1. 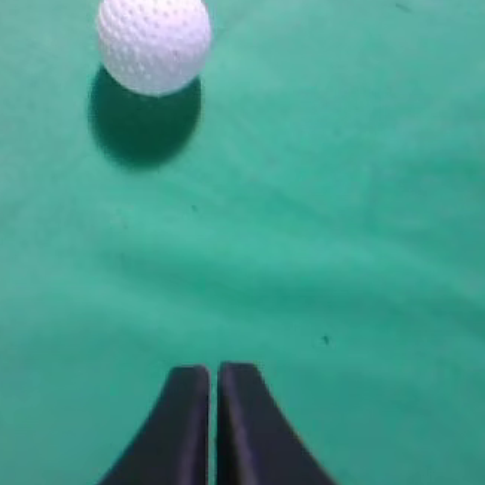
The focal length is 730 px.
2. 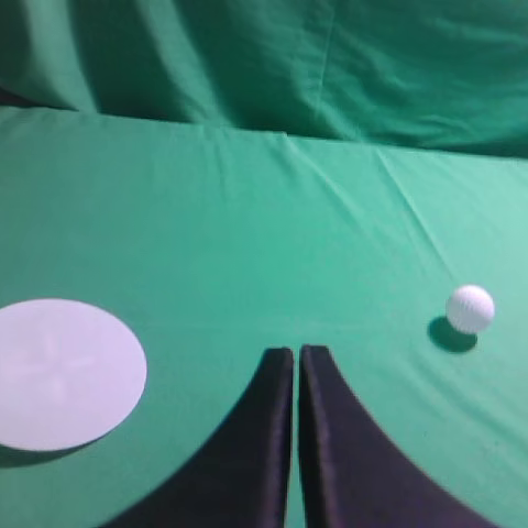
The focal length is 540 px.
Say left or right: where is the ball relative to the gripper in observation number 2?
right

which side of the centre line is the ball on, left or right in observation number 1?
left

